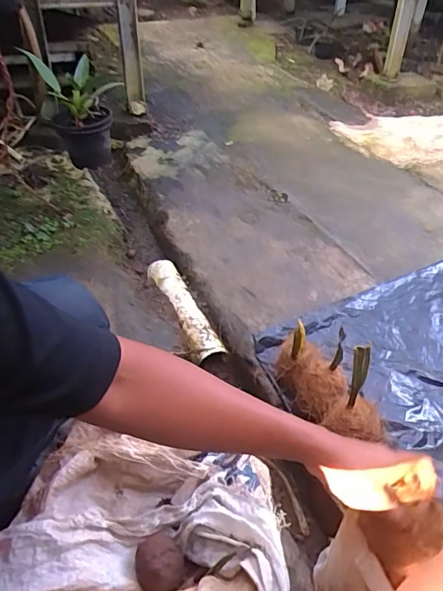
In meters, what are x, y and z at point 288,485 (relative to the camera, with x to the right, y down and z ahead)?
(0.133, 0.374, 0.914)

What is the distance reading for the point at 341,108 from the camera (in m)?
2.309

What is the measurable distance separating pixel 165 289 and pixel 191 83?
5.636 ft

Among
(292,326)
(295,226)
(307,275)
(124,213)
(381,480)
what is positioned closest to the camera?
(381,480)

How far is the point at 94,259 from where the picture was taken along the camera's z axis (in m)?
1.332

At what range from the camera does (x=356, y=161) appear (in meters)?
1.843

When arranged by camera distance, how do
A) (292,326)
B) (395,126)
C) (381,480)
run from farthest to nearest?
1. (395,126)
2. (292,326)
3. (381,480)

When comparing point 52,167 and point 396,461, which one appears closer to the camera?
point 396,461

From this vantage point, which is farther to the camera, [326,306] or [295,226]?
[295,226]

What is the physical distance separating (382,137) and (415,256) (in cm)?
85.5

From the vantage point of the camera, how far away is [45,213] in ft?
4.785

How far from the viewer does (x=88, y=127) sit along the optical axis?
4.138 ft

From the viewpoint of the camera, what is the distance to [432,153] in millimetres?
1895

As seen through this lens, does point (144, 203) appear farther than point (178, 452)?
Yes

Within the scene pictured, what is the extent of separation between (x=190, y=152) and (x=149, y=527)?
147.4 centimetres

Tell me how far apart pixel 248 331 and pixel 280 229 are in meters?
0.457

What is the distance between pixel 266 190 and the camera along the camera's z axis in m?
1.606

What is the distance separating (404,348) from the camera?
3.446 ft

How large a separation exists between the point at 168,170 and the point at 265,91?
1.031m

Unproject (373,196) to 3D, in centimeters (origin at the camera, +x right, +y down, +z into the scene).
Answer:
(53.5, -34.6, 162.6)

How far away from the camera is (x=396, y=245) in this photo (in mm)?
1364

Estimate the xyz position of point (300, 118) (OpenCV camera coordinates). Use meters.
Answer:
(0.364, -0.815, 2.134)

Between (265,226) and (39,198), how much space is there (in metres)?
0.751
